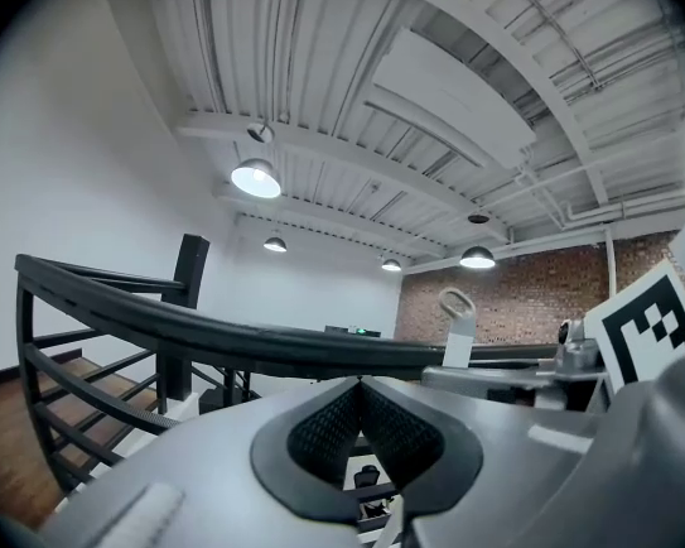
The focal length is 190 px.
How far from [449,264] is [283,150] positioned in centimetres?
441.8

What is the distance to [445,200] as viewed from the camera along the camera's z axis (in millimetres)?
2463

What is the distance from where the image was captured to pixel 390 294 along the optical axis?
6065 millimetres

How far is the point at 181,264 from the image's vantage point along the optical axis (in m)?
1.106

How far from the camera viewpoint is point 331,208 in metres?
4.032

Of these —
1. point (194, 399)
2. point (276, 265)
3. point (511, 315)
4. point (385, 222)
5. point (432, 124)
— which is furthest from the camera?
point (276, 265)

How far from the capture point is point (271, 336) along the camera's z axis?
27.2 cm

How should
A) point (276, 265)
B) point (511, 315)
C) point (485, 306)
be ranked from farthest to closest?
point (276, 265) → point (485, 306) → point (511, 315)

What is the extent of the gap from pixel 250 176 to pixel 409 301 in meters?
5.587

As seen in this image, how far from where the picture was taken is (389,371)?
31.4 centimetres

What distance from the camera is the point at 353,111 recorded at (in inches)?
68.48

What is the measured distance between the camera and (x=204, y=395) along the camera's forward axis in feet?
11.151

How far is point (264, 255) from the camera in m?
5.100

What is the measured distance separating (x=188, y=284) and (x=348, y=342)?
4.337 feet

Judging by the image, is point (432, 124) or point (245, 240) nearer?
point (432, 124)

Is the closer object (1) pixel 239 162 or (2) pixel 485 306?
(1) pixel 239 162

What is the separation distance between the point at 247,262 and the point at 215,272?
41.32 inches

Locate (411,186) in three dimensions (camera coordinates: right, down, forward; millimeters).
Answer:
(904, -1179, 2328)

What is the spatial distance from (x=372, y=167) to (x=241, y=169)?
1.502 m

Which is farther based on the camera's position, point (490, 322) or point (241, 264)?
point (241, 264)

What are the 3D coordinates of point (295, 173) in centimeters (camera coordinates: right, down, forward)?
(-80.2, -170.8, 303.9)

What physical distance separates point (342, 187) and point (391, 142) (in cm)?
133.5

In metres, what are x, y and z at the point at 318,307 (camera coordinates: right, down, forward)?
(-0.694, 0.955, 5.388)
